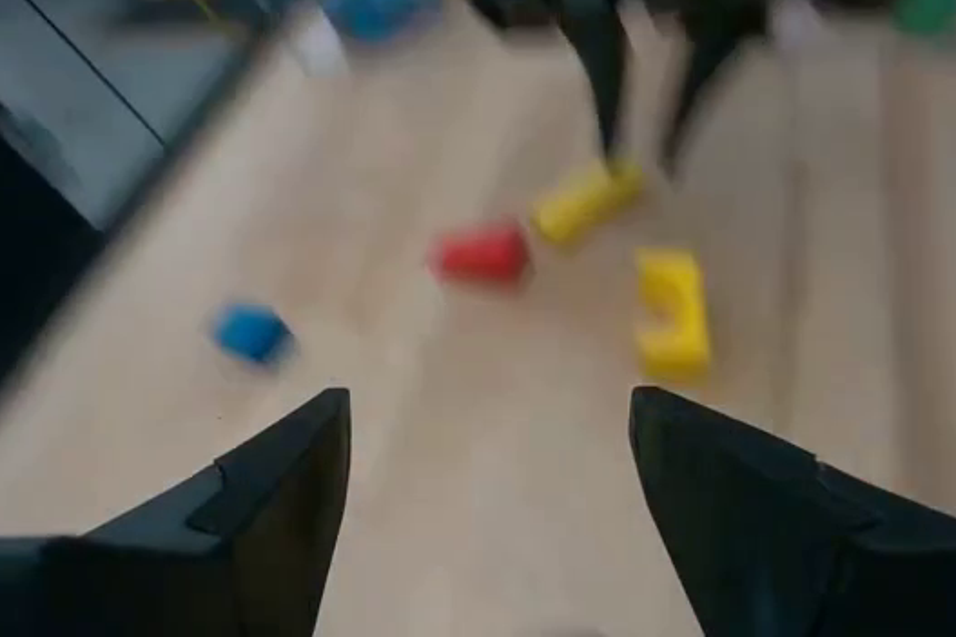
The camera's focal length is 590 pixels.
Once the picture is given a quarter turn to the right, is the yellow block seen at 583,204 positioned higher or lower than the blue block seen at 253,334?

lower

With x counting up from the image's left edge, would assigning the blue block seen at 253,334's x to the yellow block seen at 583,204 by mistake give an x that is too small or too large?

too small

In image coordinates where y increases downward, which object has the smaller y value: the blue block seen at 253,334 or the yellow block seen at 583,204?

the yellow block

